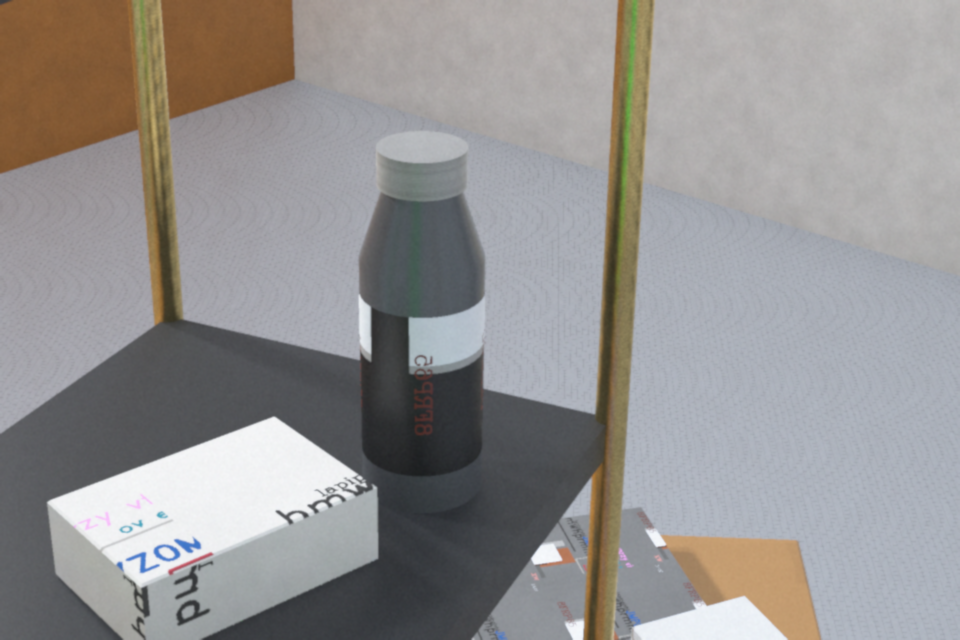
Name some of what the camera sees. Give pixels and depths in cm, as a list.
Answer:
- bottle (422,328): 52.9 cm

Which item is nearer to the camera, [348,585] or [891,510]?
[348,585]

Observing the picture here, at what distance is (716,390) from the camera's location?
8.775ft

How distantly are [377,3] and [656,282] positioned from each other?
1.196m

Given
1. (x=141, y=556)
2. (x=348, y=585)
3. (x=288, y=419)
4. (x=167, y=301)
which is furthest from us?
(x=167, y=301)

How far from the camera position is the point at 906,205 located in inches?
122.97

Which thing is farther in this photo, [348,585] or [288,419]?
[288,419]

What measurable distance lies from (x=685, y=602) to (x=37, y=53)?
2.874 metres

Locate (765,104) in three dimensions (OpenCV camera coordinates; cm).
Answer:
(57.5, -43.4, 325.0)

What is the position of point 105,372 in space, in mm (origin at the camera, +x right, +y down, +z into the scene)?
(-151, 21, 649)

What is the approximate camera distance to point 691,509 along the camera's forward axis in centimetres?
235.0

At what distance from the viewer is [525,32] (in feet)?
11.762

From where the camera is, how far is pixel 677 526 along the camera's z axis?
90.94 inches

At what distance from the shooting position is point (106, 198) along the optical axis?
3.383 m

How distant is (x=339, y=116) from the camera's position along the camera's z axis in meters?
3.870

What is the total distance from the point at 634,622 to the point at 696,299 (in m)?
2.122

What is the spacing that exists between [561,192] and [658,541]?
8.258 ft

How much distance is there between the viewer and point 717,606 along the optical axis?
0.848 meters
